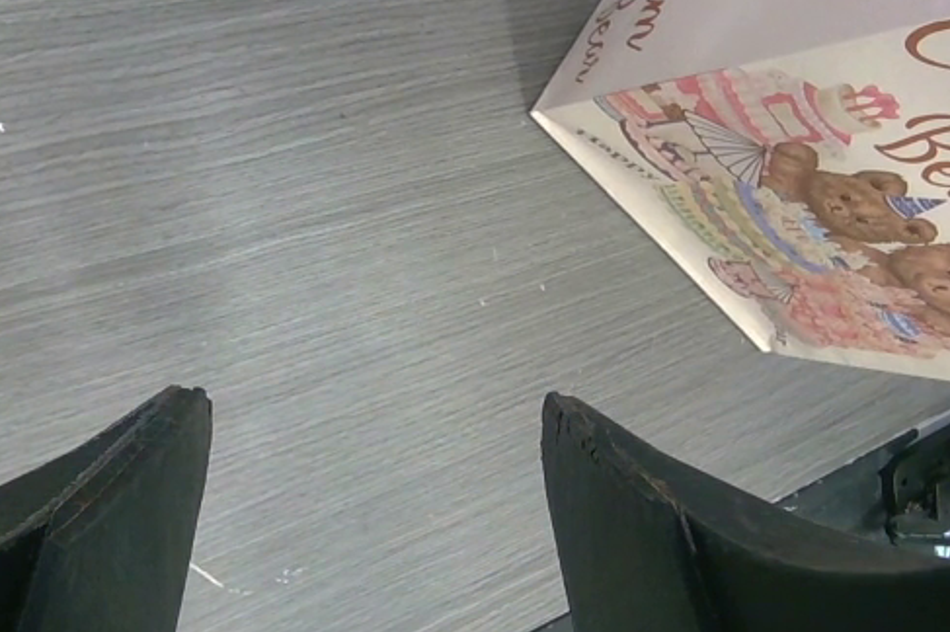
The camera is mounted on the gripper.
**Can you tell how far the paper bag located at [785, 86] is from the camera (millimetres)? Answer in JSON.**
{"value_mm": 247}

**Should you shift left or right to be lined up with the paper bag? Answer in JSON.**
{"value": "right"}

